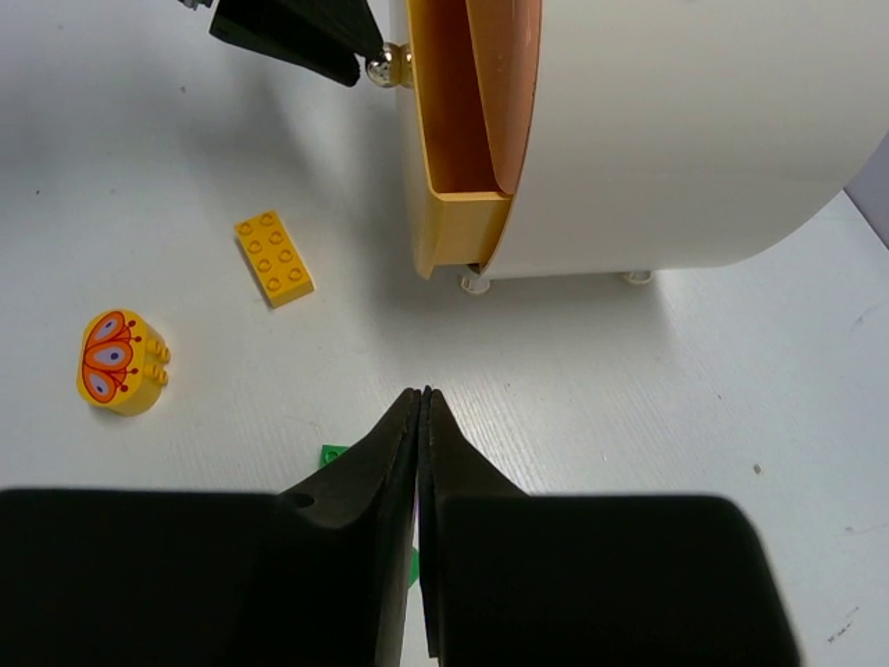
the yellow-orange lego seen at (270, 250) aperture needed - 3.2 cm
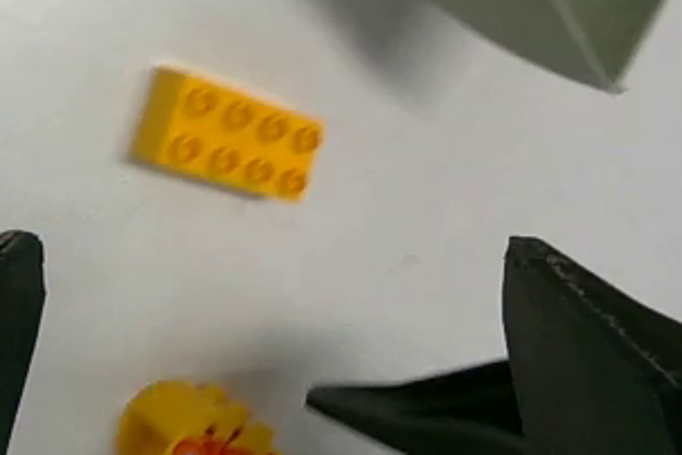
the yellow lego seen at (205, 129) aperture needed - 3.2 cm
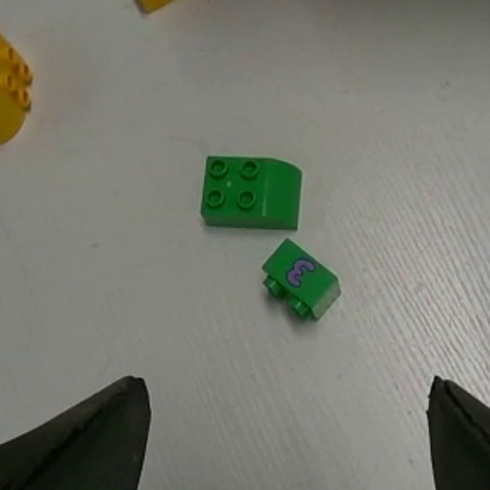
the small green brick seen at (252, 193) aperture needed - 3.4 cm
